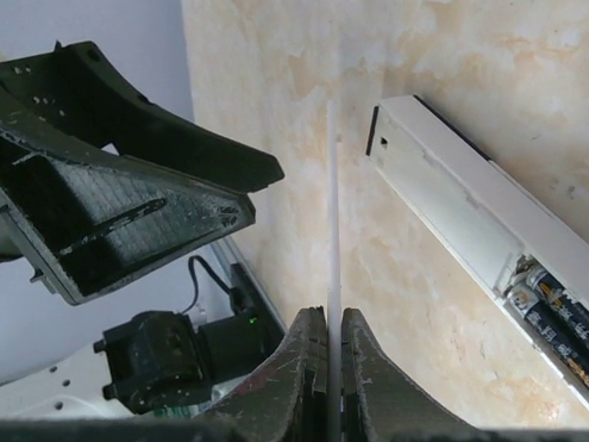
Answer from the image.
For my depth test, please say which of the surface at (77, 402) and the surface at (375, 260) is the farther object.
The surface at (77, 402)
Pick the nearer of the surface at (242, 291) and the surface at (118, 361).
The surface at (118, 361)
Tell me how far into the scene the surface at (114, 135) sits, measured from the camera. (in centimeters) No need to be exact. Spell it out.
Twenty-seven centimetres
